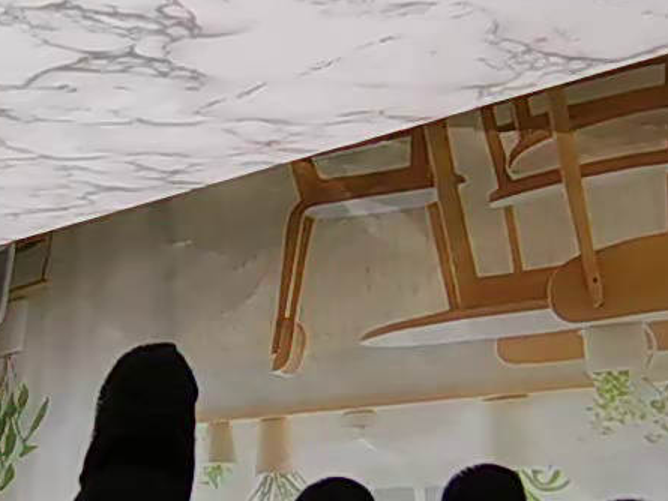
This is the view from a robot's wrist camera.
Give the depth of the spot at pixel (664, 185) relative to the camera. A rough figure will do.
The spot at pixel (664, 185) sits about 635 millimeters away.
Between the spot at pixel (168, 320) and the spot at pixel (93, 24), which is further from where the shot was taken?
The spot at pixel (168, 320).
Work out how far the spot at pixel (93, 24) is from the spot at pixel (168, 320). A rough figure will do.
They're about 514 millimeters apart.
